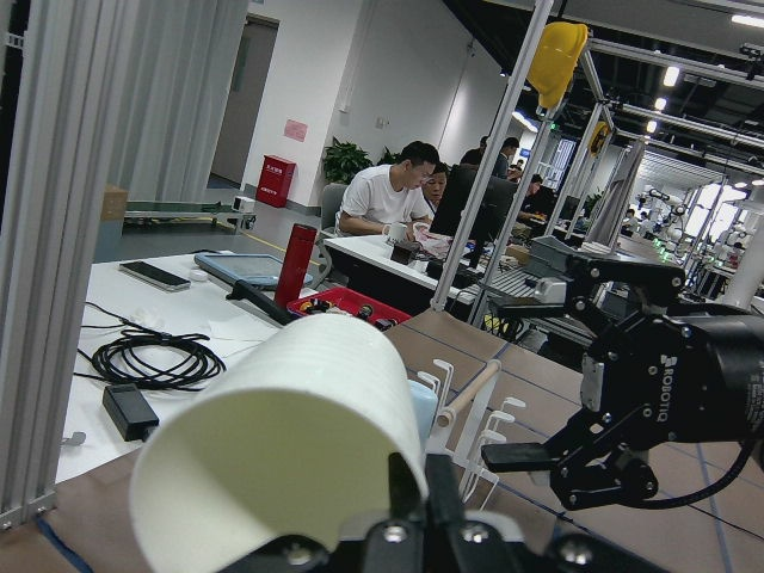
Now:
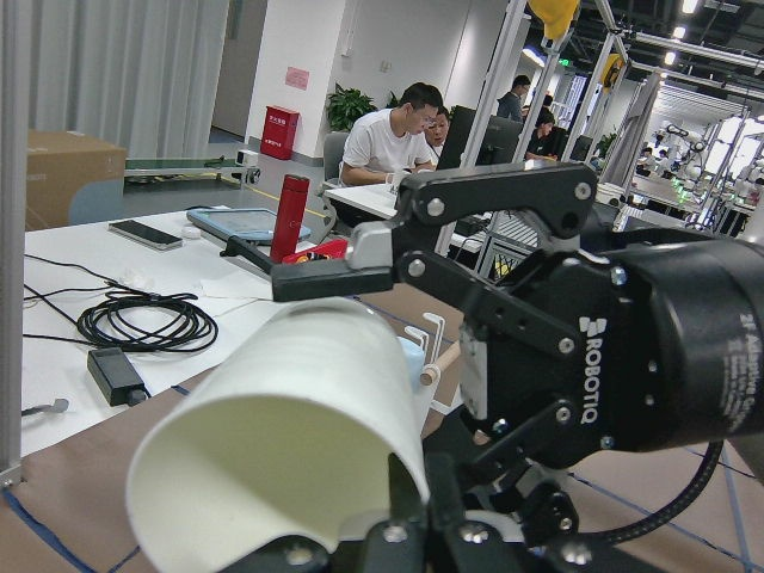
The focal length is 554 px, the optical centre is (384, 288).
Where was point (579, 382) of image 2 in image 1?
moved
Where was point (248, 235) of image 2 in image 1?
[253, 280]
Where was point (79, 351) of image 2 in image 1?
[94, 387]
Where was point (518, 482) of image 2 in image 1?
moved
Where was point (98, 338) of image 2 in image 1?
[112, 374]
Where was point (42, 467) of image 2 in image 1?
[71, 495]
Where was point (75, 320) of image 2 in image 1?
[90, 356]
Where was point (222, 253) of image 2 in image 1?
[228, 296]
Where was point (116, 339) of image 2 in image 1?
[130, 376]
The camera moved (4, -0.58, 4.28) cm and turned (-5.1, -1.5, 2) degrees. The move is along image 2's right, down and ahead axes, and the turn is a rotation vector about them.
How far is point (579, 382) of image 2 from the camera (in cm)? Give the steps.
Match in image 1: it moved, so can't triangulate
Estimated depth ≈ 19.8 cm
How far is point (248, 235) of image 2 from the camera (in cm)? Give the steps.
Match in image 1: (253, 280)
Lens distortion: small
Without the rotation = (253, 280) rotated by (5.1, 1.5, -2) degrees = (267, 235)
Parallax in x = 267 − 248 = 19 px
Pixels from centre = 267 − 384 = -117 px
Depth = (focal length × move right − pixels from centre × move ahead) / parallax = (554 × 4 − (-117) × 4.28) / 19 = (2216 − (-500.76)) / 19 = 2716.76 / 19 = 143.0 cm
